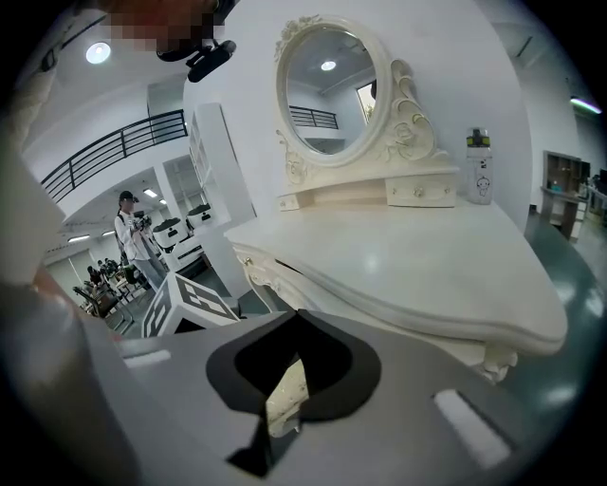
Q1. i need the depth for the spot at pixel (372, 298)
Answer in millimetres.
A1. 130 millimeters

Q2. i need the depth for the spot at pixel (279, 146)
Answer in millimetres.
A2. 678 millimeters

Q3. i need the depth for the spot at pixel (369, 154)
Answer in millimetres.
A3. 405 millimeters

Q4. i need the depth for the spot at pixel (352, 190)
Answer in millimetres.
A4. 506 millimeters

